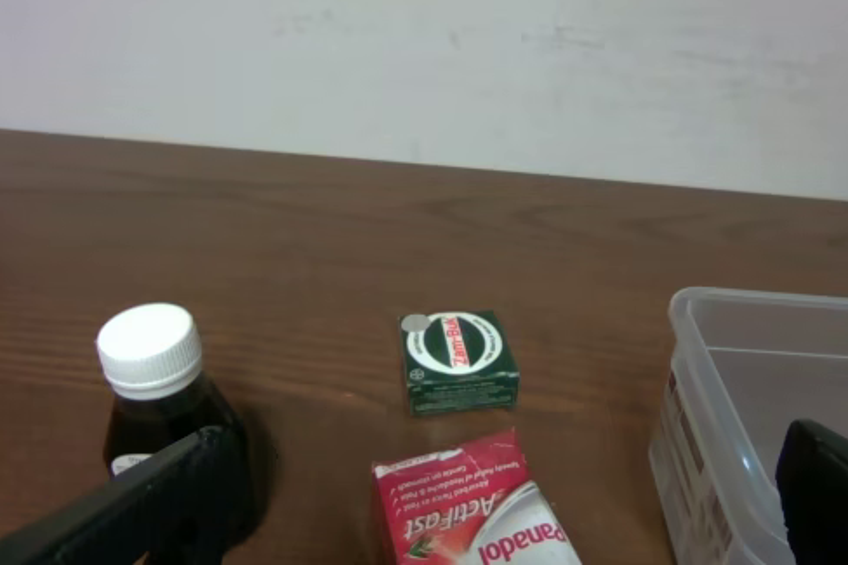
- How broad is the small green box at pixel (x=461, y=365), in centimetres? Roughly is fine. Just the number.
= 6
